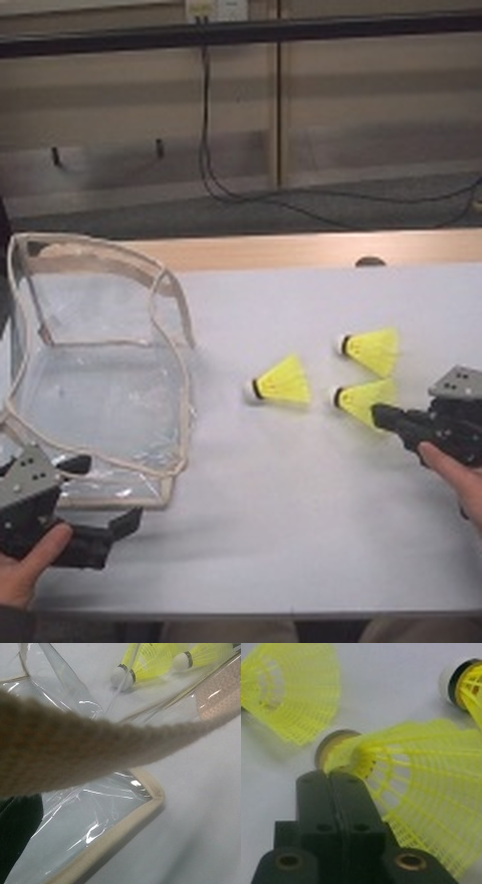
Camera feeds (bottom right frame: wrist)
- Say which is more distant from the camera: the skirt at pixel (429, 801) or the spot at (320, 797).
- the skirt at pixel (429, 801)
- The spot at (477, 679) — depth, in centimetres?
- 20 cm
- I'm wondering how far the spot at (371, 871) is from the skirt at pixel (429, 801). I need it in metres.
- 0.08 m
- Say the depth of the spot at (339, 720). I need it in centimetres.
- 22 cm
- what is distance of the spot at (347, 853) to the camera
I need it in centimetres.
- 8 cm
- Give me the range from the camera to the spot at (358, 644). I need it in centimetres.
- 29 cm
